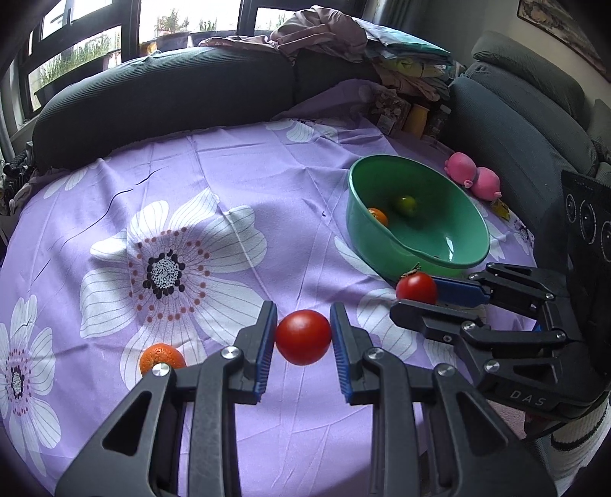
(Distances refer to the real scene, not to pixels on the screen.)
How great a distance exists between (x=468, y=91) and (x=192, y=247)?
99.9cm

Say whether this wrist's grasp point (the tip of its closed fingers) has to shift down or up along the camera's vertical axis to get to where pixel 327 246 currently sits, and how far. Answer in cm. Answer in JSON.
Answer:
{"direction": "up", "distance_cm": 3.8}

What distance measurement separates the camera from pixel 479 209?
46.9cm

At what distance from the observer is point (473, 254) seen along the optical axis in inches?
9.68

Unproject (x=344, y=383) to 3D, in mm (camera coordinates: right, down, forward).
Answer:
(14, 48, 74)

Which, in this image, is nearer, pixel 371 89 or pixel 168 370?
pixel 168 370

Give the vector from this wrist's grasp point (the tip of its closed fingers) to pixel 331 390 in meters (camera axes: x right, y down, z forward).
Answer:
(0.022, 0.085, 0.044)

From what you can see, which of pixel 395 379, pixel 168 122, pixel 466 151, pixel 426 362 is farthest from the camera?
pixel 466 151

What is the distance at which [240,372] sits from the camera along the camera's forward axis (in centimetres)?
7.2

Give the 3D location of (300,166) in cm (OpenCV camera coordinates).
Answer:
(-1.0, -13.6, 36.5)

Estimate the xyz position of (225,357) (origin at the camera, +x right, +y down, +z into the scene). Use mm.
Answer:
(-29, 38, 74)

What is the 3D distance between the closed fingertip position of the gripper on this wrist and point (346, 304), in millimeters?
100

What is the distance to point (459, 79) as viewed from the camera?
1.997ft

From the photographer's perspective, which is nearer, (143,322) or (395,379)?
(395,379)

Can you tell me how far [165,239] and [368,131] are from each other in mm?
484

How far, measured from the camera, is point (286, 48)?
0.444 m

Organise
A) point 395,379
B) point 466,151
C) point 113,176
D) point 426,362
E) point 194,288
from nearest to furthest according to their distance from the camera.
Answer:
point 395,379
point 426,362
point 194,288
point 113,176
point 466,151

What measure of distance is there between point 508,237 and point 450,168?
0.239 meters

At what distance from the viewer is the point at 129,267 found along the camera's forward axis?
0.649ft

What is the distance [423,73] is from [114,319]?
0.937 meters

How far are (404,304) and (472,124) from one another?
810mm

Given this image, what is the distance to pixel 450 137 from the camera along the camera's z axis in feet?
2.059

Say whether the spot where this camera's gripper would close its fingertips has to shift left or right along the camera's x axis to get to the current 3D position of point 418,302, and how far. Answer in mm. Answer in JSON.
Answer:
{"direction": "right", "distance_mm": 63}

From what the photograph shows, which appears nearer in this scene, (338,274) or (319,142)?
(338,274)

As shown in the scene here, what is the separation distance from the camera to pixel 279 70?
472 millimetres

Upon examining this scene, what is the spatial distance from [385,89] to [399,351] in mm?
659

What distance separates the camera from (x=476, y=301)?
121mm
